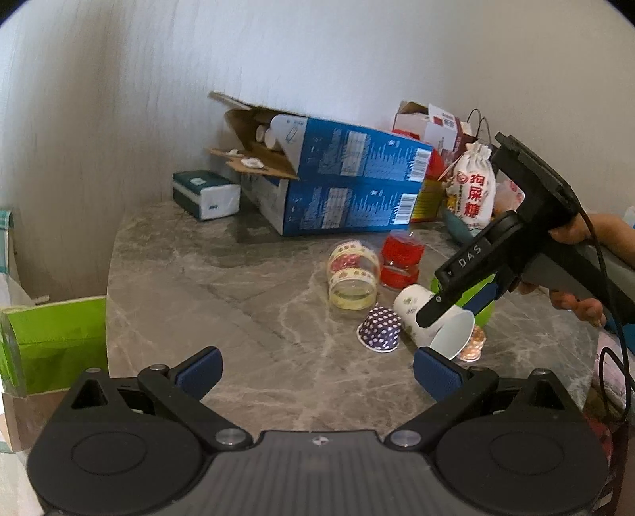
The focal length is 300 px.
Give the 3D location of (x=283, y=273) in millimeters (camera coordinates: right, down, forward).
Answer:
(-45, -14, 406)

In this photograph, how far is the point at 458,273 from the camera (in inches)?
8.38

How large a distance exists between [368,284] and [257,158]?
0.980 feet

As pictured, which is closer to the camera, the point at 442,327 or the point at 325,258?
the point at 442,327

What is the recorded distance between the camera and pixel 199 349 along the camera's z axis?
267 millimetres

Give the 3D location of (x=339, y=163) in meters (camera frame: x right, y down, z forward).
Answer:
(0.037, -0.196, 0.458)

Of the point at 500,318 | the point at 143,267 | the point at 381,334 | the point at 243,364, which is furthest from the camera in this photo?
the point at 500,318

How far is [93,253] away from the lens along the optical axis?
0.532 m

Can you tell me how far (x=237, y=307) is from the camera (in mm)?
331

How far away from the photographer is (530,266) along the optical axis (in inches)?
7.82

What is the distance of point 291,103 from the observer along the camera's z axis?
604 millimetres

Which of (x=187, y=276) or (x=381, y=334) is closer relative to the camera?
(x=381, y=334)

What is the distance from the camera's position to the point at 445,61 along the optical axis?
717 mm

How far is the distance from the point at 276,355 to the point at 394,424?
130mm

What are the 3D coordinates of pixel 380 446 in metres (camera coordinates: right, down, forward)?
(0.014, 0.036, 0.057)

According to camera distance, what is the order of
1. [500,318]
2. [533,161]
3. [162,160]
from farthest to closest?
[162,160] → [500,318] → [533,161]

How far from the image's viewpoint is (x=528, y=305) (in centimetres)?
45.8

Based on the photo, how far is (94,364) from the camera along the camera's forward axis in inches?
11.03

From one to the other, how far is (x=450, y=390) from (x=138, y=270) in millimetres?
391

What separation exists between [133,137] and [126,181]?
0.319 feet

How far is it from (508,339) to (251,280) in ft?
1.225

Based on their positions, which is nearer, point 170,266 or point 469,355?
point 469,355

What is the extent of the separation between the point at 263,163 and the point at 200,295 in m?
0.265
